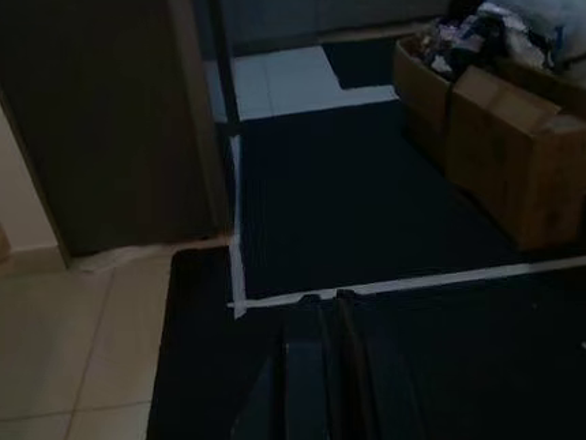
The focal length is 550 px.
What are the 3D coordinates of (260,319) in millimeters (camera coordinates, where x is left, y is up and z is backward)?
(78, -236, -1306)

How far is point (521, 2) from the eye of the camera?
1.617 m

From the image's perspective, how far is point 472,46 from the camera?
1.626 metres

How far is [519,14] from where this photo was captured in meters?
1.613

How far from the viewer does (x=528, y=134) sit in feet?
4.215

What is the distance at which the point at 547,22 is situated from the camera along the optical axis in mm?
1599

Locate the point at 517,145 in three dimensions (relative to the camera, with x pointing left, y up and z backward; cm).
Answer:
(-52.4, 17.5, -133.2)

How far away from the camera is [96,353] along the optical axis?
4.142ft

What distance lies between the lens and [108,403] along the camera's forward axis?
113.5cm

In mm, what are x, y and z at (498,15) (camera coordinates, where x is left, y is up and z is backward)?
(-575, 575, -1606)

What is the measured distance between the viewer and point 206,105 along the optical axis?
4.611ft

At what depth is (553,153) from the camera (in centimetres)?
129.2
